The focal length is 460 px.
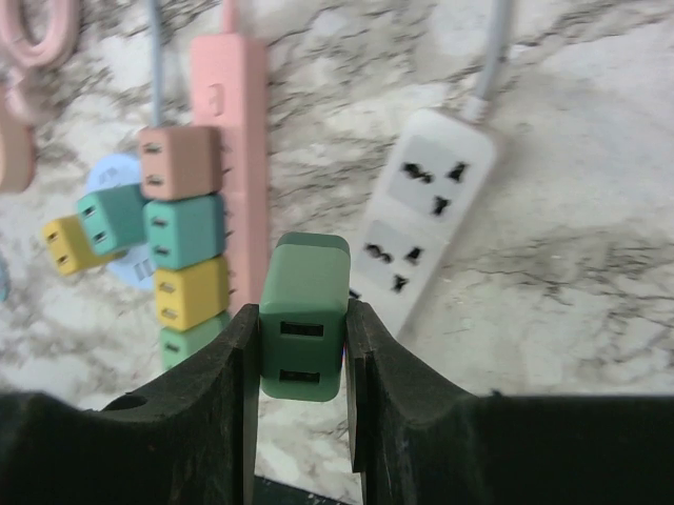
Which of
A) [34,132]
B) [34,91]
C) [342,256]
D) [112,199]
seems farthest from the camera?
[34,132]

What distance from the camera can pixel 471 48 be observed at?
0.234 metres

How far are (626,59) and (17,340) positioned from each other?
25.90 inches

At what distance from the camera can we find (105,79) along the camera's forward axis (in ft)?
1.183

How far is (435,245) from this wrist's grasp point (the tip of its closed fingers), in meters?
0.110

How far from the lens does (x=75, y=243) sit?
0.324 m

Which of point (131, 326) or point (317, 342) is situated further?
point (131, 326)

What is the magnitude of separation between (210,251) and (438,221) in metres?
0.146

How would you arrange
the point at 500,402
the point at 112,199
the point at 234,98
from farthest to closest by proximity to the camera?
1. the point at 112,199
2. the point at 234,98
3. the point at 500,402

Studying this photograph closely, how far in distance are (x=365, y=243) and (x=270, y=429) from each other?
20.9 centimetres

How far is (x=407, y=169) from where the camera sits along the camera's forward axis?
235 millimetres

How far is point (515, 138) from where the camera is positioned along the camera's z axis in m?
0.235

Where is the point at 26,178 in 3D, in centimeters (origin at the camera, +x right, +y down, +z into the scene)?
(-30.4, -7.3, 43.8)

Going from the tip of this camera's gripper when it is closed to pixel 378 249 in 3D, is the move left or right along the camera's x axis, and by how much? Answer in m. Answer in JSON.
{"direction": "right", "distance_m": 0.033}

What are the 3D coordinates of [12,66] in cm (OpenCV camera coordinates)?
(-30.1, -17.2, 41.3)

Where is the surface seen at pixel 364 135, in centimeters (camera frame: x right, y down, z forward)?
(1.6, -7.0, 27.2)

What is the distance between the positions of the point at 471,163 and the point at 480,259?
6.4cm

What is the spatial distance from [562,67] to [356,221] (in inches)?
5.42

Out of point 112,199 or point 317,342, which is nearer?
point 317,342

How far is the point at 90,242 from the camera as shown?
13.10 inches

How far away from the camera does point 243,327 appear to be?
0.382 feet

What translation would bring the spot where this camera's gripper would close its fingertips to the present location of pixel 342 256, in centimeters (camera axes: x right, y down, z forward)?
(1.2, -1.8, 0.2)

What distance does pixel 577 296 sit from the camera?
24.1 centimetres

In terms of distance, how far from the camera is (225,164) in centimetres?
29.0

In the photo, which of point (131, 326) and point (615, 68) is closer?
point (615, 68)

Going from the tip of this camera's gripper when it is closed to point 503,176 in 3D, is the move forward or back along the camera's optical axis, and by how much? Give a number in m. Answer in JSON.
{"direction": "forward", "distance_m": 0.094}

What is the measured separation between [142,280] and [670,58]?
0.355 m
